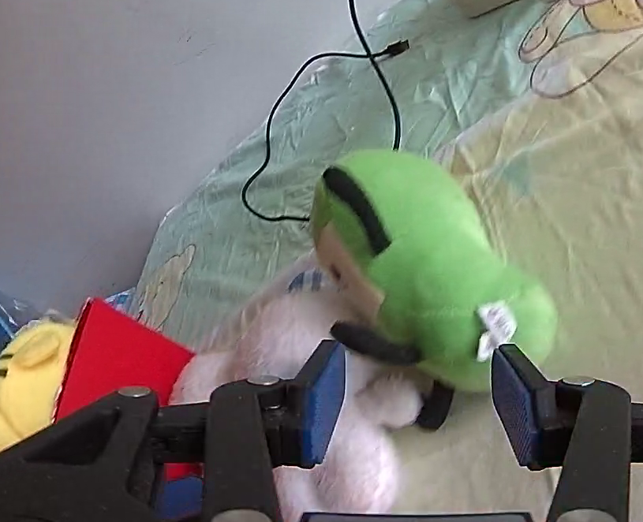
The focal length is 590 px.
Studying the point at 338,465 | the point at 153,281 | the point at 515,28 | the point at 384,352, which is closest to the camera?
the point at 384,352

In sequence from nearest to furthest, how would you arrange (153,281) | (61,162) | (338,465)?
(338,465), (153,281), (61,162)

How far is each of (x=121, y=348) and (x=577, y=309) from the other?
0.267 m

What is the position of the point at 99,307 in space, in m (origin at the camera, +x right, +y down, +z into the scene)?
(-0.142, 0.031, 0.357)

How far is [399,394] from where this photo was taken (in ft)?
0.831

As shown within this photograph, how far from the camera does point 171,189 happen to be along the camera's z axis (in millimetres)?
807

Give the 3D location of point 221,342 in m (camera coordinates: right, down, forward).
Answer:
(-0.083, 0.067, 0.477)

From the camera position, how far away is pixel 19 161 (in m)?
0.794

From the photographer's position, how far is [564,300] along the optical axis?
0.769ft

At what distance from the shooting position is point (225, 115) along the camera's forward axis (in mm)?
706

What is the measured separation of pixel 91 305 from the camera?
35.5 centimetres

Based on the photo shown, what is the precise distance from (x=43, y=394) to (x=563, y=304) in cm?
27.8

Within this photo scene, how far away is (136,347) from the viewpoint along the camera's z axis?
365 millimetres

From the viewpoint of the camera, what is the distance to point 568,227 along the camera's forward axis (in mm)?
251

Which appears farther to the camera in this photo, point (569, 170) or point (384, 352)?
point (569, 170)

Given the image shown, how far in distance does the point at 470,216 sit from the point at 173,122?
56.4cm

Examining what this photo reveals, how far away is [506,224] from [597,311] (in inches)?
3.19

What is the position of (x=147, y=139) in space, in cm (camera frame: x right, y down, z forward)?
(-23.4, -15.5, 74.5)

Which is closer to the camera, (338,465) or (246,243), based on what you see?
(338,465)

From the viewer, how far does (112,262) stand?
939 millimetres

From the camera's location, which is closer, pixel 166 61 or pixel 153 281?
pixel 166 61

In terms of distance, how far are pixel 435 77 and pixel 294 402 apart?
0.373 meters

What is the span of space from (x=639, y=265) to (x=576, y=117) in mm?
106
